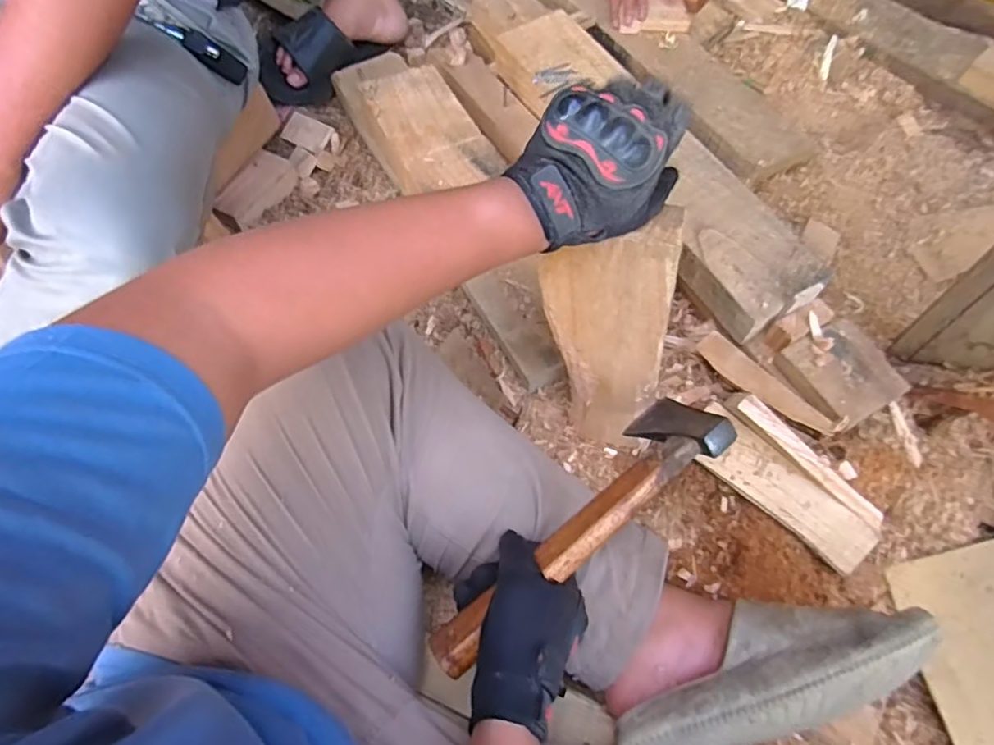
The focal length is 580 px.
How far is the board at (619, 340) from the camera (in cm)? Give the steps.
Edge pixels: (667, 206), (624, 445)
Actual size ≈ 23.9 cm
Size in the image = √((667 − 624)² + (445 − 206)²) = 243 px
Distance from the camera = focal length × actual size ÷ size in the image = 580 × 23.9 ÷ 243 = 57.0 cm
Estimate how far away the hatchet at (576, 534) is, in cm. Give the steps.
Edge pixels: (429, 650), (707, 411)
Actual size ≈ 32.3 cm
Size in the image = √((707 − 429)² + (650 − 411)²) = 367 px
Distance from the camera = focal length × actual size ÷ size in the image = 580 × 32.3 ÷ 367 = 51.0 cm
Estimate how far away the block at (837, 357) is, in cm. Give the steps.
Edge pixels: (778, 318), (882, 409)
Actual size ≈ 15.1 cm
Size in the image = √((882 − 778)² + (409 − 318)²) = 138 px
Distance from the camera = focal length × actual size ÷ size in the image = 580 × 15.1 ÷ 138 = 63.5 cm
